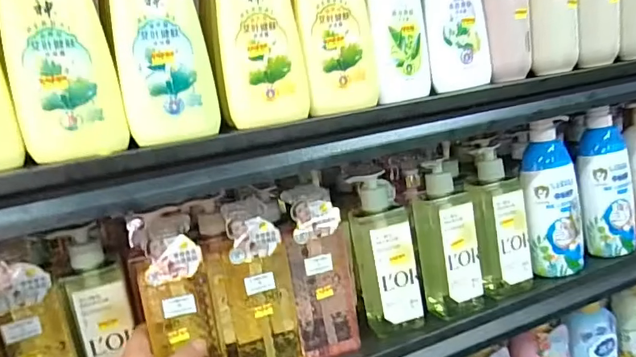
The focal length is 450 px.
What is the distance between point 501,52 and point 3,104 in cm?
56.8

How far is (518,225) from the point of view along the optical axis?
2.119 ft

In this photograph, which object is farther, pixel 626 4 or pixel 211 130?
pixel 626 4

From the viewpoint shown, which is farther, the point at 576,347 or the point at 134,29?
the point at 576,347

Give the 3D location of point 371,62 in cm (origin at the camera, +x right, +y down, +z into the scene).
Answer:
(6.2, -13.5, 52.8)

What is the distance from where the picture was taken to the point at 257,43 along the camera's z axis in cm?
47.6

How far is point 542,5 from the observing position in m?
0.608

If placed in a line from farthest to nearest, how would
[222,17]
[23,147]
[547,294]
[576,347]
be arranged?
[576,347]
[547,294]
[222,17]
[23,147]

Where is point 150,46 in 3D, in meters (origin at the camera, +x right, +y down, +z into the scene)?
(-0.161, -0.127, 0.437)

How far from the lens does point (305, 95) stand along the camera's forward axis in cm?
50.8

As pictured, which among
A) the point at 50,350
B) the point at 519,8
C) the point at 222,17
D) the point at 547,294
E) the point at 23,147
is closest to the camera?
the point at 23,147

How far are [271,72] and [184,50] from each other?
0.299ft

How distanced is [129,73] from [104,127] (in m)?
0.057

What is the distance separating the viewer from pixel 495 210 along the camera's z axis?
63.5cm

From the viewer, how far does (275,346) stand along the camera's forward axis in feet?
1.845

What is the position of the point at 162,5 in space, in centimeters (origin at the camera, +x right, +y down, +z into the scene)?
(-15.0, -16.7, 43.8)

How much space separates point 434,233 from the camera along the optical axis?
0.609 meters

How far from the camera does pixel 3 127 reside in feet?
1.345

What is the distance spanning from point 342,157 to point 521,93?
0.256m

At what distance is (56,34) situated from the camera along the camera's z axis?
1.340 feet

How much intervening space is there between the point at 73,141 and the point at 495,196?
0.534 metres

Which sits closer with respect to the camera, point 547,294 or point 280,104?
point 280,104

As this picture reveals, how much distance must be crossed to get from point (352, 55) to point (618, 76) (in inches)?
14.33
